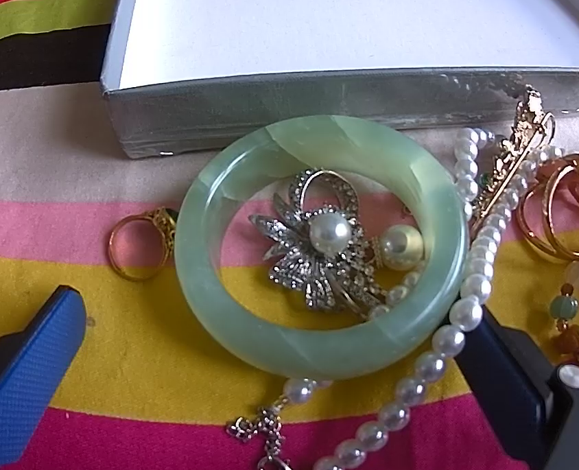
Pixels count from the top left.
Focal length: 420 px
In the comparison between the surface at <132, 378> and the surface at <381, 192>, the closer to the camera is the surface at <132, 378>.
The segment joining the surface at <264, 143> and the surface at <381, 192> has a length of 4.2 cm.
Between the surface at <181, 36> and the surface at <558, 272>, the lens is nearest to the surface at <558, 272>.
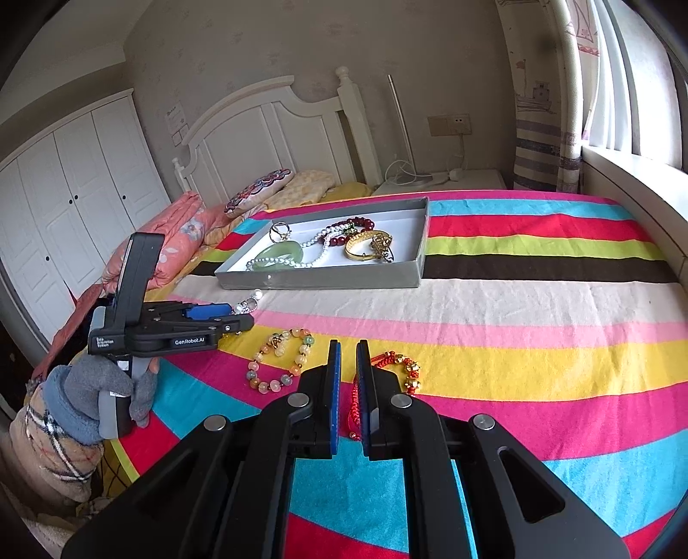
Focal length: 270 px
In the comparison between the surface at <477, 242> and the surface at <397, 211>, the closer to the camera is the surface at <477, 242>.
The segment joining the surface at <304, 168> and the surface at <281, 106> has a length of 35.1 cm.
Between the surface at <281, 106> and the surface at <228, 415>, the lens is nearest to the surface at <228, 415>.
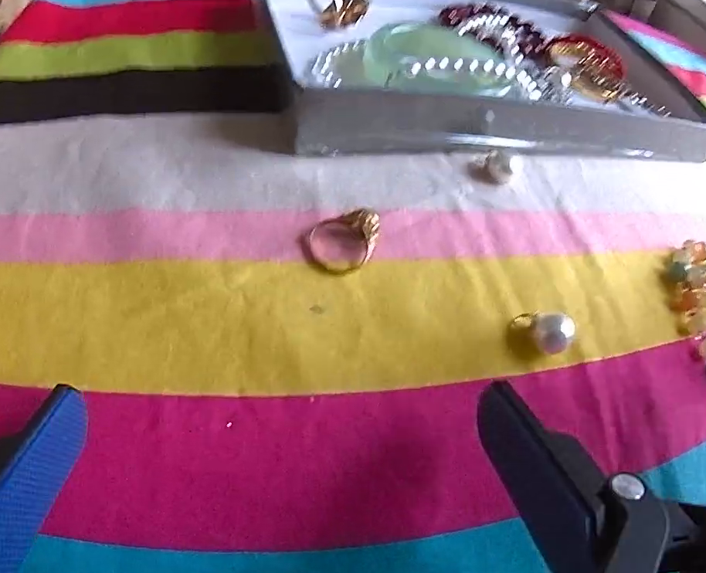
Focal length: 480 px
In the comparison between the surface at <115, 152> and the surface at <364, 84>, the closer to the camera is the surface at <115, 152>.
The segment joining the surface at <115, 152> and the surface at <364, 84> has a length of 12.0 cm.
Between the surface at <643, 62> and the surface at <458, 246>, the lens is nearest to the surface at <458, 246>.
